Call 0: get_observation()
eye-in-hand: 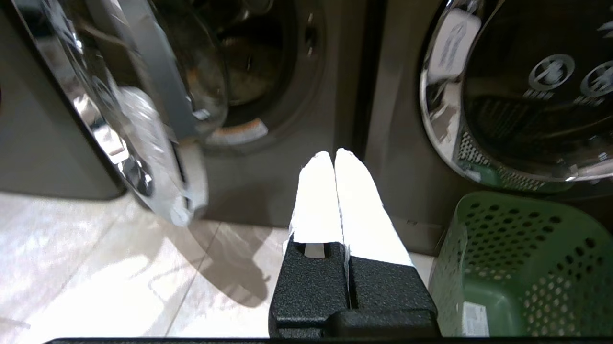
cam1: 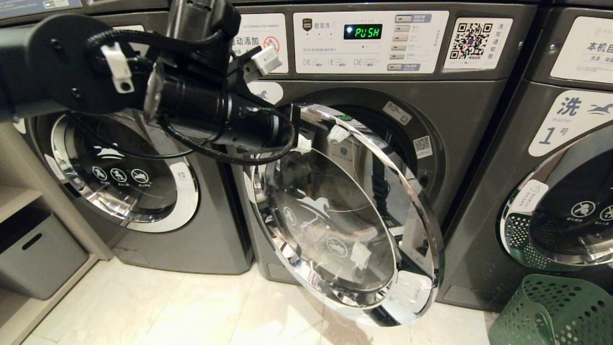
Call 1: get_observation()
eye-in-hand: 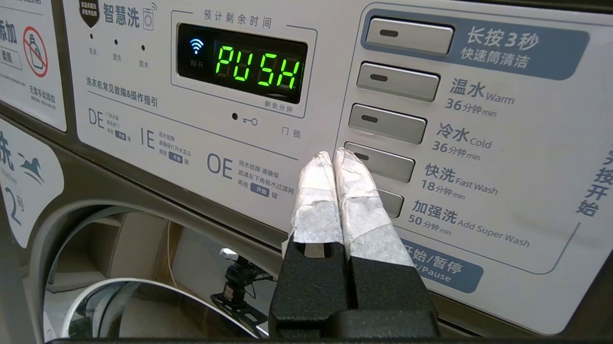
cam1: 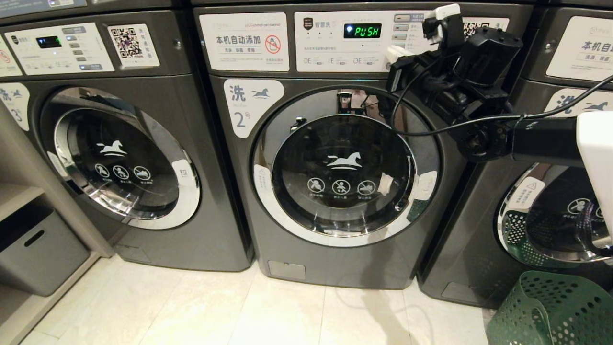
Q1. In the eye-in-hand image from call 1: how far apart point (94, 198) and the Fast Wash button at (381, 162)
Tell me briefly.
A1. Somewhere around 22.1 cm.

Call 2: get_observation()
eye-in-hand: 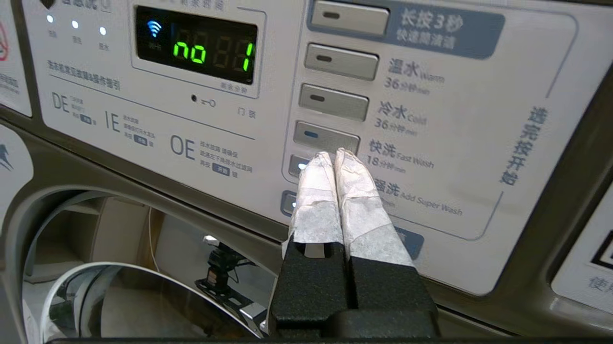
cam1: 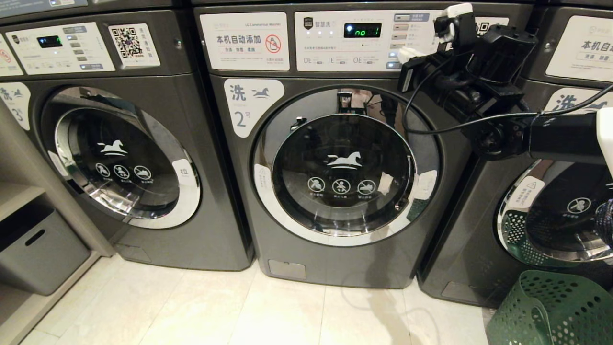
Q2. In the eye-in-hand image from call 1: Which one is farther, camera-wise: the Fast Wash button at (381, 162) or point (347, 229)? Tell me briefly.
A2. My answer is the Fast Wash button at (381, 162).

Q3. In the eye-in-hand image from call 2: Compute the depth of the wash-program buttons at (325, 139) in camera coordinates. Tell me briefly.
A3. It's roughly 14.1 cm from the lens.

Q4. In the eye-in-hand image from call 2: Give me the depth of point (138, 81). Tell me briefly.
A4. I'd say 17.1 cm.

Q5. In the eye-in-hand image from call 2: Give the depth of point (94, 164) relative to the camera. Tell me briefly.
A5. The camera is 21.3 cm from point (94, 164).

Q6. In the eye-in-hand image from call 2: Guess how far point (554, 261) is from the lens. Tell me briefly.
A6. It's 12.2 cm away.

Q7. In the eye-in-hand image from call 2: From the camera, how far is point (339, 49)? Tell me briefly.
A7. Depth: 12.7 cm.

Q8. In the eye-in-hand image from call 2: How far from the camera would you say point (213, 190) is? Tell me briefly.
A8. Looks like 17.4 cm.

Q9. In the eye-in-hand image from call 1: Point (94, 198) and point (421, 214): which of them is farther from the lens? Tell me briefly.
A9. Probably point (94, 198).

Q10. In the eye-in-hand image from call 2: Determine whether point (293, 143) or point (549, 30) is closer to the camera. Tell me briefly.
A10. Point (549, 30) is closer to the camera.

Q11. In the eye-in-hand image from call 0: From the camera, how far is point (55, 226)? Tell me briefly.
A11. I'd say 96.6 cm.

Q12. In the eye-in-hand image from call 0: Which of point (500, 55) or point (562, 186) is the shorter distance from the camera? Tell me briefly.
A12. I'd say point (500, 55).

